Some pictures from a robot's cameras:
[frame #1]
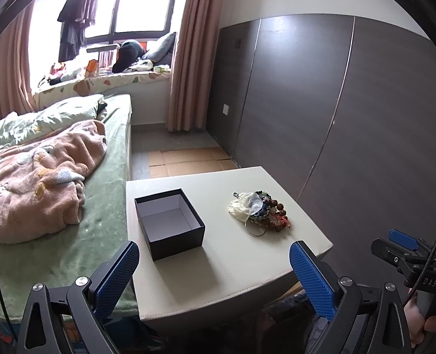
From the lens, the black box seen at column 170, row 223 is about 364 millimeters away.
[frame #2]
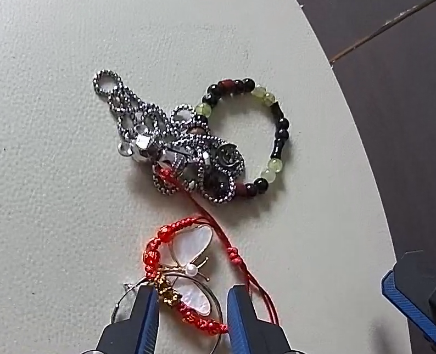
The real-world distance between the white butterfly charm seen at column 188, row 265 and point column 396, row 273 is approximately 85 millimeters.
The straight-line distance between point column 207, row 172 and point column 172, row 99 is 40 millimeters.
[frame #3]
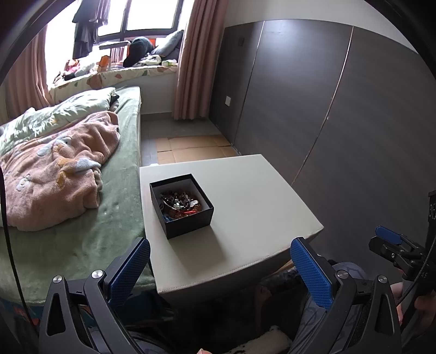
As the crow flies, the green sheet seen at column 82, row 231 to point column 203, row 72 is 1732 millimeters.
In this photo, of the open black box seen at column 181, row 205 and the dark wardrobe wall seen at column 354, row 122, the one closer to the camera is the open black box.
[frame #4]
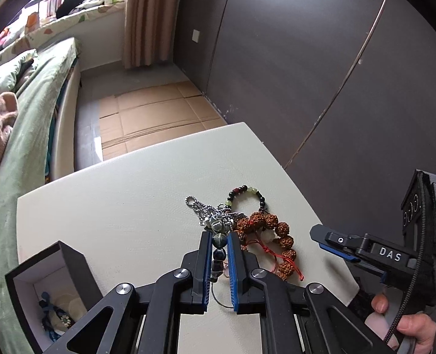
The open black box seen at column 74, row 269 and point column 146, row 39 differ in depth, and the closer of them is the open black box seen at column 74, row 269.
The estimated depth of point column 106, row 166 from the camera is 236 millimeters.
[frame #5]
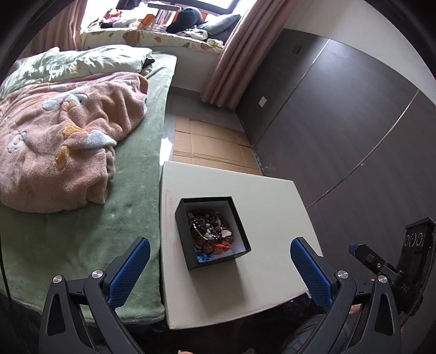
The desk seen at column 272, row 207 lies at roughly 442 millimeters from the camera.
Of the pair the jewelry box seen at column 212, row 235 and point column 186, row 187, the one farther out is point column 186, row 187.
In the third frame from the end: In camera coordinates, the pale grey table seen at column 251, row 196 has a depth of 450 millimeters.
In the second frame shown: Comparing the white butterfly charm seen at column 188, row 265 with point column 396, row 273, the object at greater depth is the white butterfly charm seen at column 188, row 265.
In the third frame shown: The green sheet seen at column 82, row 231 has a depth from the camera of 272 millimeters.
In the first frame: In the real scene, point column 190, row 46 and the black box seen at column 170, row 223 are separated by 1611 millimeters, point to point.
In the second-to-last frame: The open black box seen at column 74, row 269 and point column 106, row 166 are 158 millimeters apart.
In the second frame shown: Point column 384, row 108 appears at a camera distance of 533 millimeters.
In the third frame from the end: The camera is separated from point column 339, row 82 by 492 millimeters.
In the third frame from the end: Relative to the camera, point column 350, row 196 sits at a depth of 579 millimeters.
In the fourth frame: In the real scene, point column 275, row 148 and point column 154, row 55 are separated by 1248 millimeters, point to point.
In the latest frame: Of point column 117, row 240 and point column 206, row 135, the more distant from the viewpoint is point column 206, row 135.
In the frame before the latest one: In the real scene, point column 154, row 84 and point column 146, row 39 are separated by 406 millimeters, point to point.
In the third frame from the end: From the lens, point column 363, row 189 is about 511 millimeters away.
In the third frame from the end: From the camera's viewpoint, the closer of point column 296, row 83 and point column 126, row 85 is point column 296, row 83.
